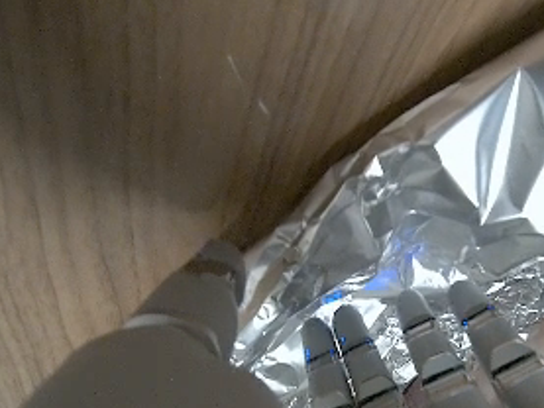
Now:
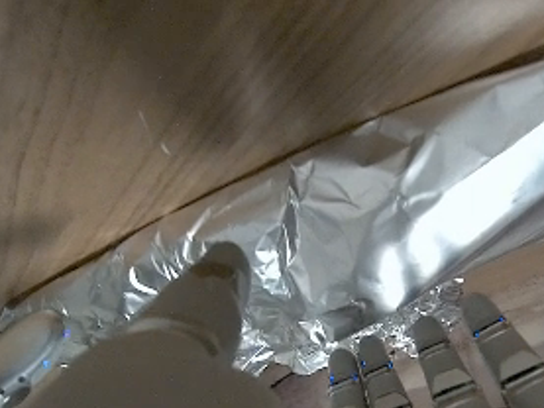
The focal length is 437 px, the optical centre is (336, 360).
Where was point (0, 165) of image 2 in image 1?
[107, 191]
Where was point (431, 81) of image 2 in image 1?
out of view
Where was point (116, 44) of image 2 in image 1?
out of view
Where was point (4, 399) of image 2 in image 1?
out of view
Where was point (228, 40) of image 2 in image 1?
out of view
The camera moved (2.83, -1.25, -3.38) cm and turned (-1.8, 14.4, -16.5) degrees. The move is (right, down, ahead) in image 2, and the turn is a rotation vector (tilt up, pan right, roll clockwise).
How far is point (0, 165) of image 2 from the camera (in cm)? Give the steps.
Same point in image 1: (107, 191)
Lens distortion: small, but non-square pixels can throw off triangulation
Depth: about 14.1 cm
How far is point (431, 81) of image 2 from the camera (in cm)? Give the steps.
Same point in image 1: out of view, so can't triangulate
Depth: about 13.9 cm
